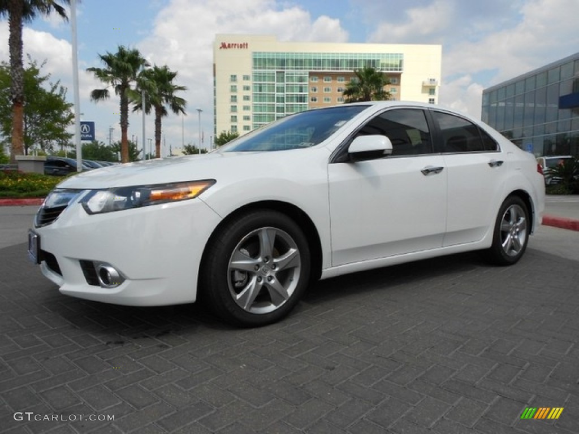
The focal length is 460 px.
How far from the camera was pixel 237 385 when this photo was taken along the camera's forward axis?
2277 millimetres

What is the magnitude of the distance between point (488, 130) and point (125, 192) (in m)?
3.55

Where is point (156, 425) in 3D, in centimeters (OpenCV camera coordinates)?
(-56, 87, 193)

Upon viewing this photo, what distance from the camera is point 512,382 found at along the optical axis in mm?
2295

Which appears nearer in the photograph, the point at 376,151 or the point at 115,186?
the point at 115,186

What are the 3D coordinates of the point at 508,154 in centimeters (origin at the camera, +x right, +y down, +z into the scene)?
(218, -62, 460)

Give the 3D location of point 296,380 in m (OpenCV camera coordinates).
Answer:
(0.04, 0.82, 2.33)

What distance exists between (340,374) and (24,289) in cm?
302

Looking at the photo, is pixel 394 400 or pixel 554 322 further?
pixel 554 322

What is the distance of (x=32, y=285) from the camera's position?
13.6 ft

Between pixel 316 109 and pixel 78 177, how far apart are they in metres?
2.09

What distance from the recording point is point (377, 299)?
3.67 metres

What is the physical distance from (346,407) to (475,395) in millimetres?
626

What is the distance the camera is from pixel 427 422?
76.7 inches

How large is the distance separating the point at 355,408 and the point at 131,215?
1.58 metres

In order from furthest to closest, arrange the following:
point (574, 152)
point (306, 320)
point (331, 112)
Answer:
point (574, 152) > point (331, 112) > point (306, 320)

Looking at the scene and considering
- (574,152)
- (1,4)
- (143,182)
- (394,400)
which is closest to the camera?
(394,400)

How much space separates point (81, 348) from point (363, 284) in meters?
2.35

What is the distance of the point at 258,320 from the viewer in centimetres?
299

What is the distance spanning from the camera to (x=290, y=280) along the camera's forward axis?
10.3 ft

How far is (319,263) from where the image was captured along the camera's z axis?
3.28 meters

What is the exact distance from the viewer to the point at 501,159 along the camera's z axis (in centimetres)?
448

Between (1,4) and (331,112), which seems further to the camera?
(1,4)
